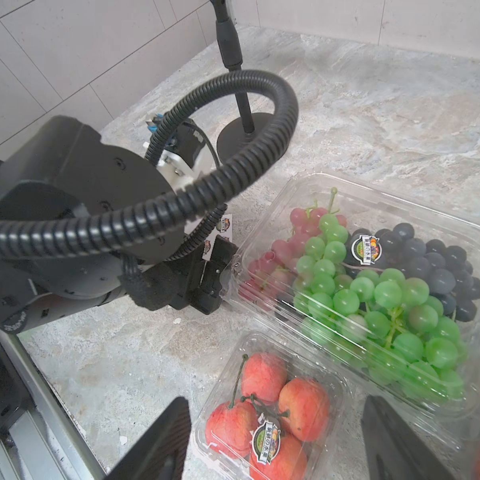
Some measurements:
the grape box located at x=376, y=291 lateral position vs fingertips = right by 0.074 m
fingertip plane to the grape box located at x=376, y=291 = 0.107 m
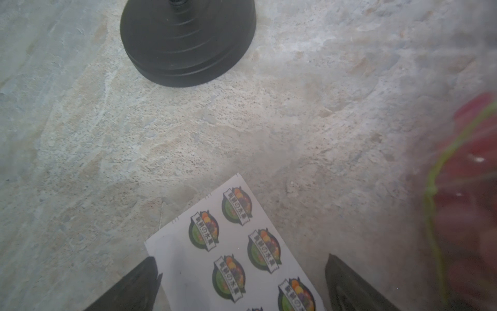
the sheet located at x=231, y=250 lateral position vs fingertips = left by 0.006 m
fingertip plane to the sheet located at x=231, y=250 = 0.008 m
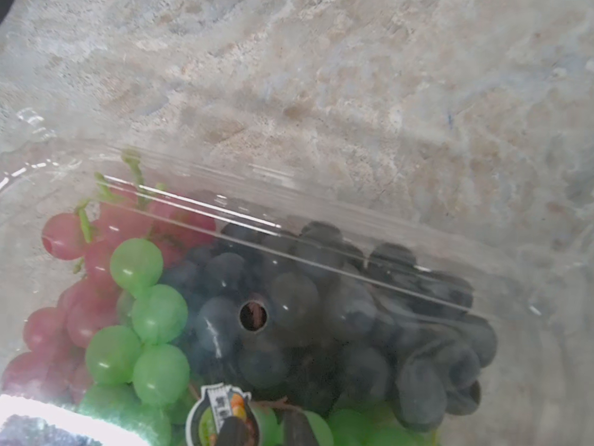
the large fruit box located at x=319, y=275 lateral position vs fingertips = right by 0.019 m
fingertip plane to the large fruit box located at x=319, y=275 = 0.044 m
